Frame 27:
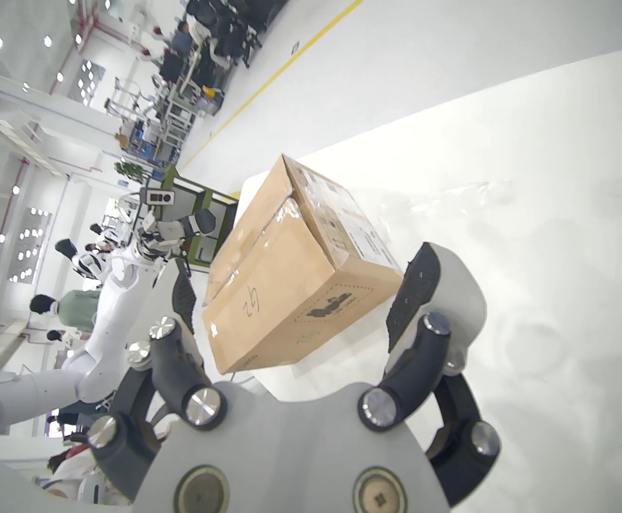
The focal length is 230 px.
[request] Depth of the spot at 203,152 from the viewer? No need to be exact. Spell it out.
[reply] Fourteen feet.
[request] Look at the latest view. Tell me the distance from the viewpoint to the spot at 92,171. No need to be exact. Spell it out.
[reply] Nineteen feet.
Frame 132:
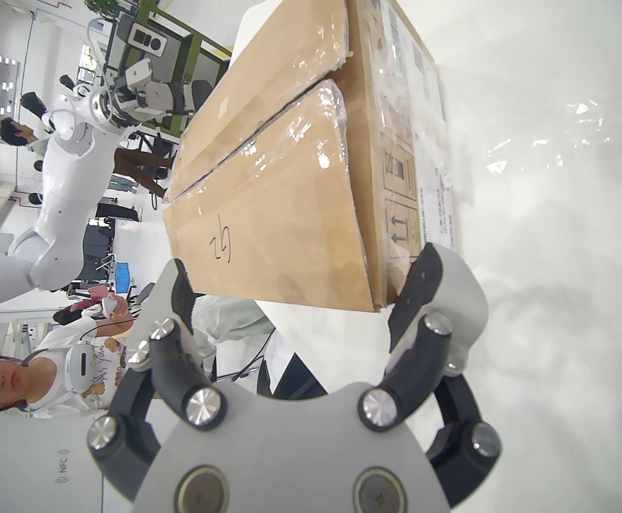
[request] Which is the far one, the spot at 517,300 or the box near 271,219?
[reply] The spot at 517,300.
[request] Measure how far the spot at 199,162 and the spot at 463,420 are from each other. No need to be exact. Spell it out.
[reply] One foot.
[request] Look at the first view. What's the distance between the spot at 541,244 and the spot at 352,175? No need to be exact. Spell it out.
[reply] One foot.
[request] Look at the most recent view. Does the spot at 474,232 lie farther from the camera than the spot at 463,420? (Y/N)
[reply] Y.
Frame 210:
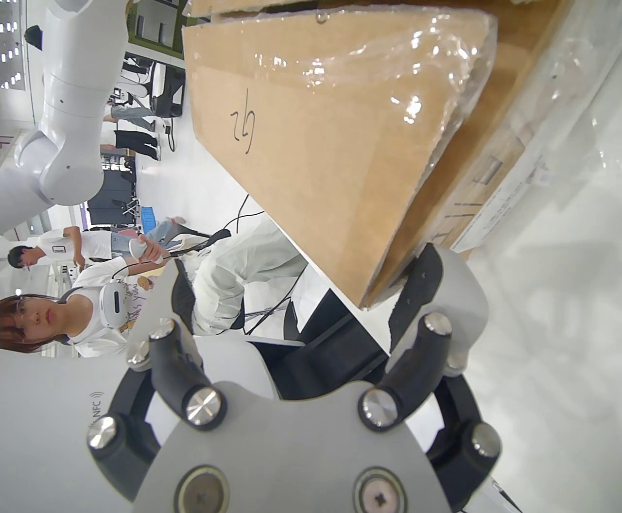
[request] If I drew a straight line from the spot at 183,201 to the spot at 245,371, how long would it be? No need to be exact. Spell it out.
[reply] Ten feet.
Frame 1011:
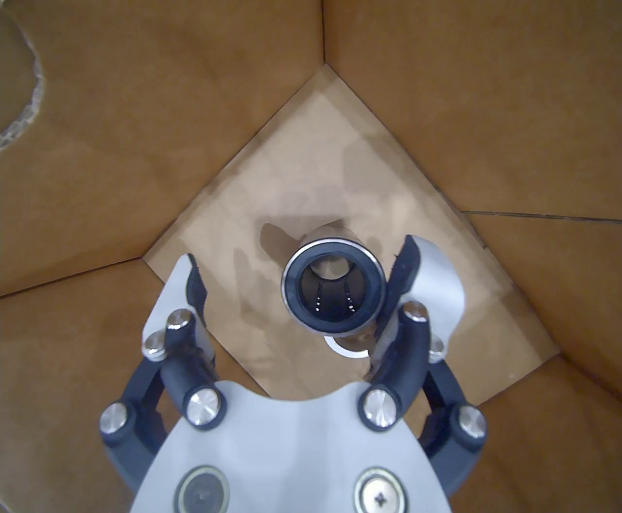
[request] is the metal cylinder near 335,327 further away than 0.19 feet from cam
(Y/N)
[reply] Y.
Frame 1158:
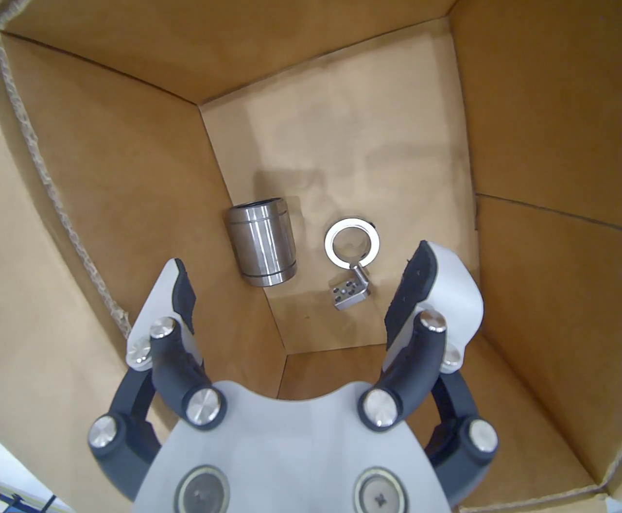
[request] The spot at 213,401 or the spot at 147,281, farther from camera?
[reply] The spot at 147,281.
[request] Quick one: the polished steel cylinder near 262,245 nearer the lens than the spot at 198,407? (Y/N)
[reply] N.
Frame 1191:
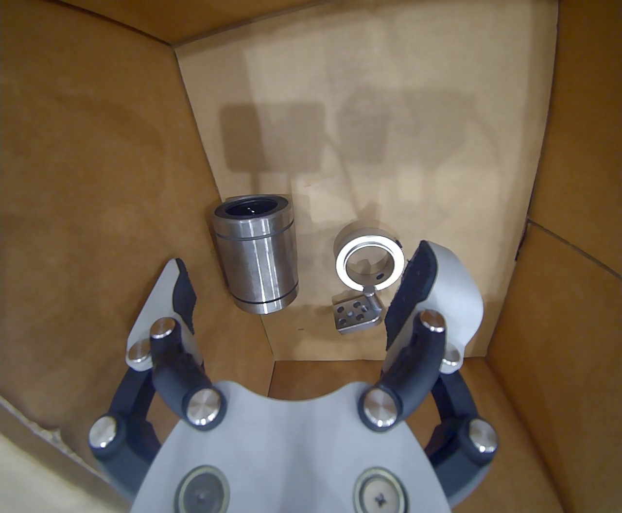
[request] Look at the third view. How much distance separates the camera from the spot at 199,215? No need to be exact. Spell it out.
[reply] Eight feet.
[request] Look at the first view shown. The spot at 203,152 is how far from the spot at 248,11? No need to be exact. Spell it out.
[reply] Seven feet.
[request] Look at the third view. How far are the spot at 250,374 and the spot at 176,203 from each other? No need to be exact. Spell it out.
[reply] Eleven feet.
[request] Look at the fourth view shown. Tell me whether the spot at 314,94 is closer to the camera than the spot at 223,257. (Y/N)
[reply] Y.
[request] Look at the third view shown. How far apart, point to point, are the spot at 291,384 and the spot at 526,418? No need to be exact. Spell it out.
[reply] Two feet.
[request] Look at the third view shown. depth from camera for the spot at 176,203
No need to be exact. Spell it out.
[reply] Eleven feet.
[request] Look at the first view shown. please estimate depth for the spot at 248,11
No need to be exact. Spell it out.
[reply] Nine feet.
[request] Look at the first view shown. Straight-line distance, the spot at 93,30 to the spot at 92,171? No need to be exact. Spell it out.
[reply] Eleven feet.
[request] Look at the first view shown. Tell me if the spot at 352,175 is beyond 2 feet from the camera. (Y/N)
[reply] N.
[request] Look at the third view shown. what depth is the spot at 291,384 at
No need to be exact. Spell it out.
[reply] Two feet.
